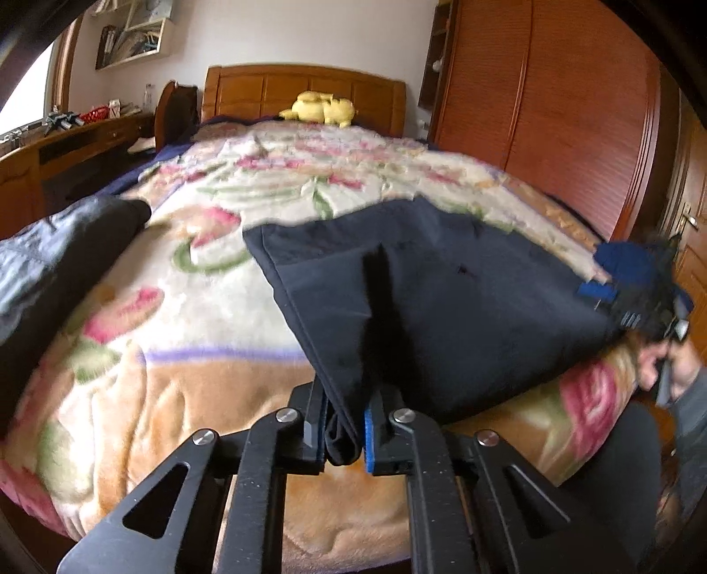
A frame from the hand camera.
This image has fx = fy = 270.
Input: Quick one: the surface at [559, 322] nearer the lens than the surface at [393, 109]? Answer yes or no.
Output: yes
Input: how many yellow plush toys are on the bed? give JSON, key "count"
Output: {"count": 1}
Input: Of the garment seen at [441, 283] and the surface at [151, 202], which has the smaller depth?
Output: the garment seen at [441, 283]
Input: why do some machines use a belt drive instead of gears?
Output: Belts run quietly, need no lubrication and can absorb shock between shafts that are far apart.
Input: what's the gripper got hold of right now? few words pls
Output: a corner of dark cloth
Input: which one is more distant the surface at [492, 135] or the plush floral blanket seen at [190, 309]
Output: the surface at [492, 135]
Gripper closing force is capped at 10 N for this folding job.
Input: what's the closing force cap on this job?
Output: The closing force is capped at 10 N.
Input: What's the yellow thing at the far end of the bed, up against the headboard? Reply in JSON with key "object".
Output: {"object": "plush toy"}
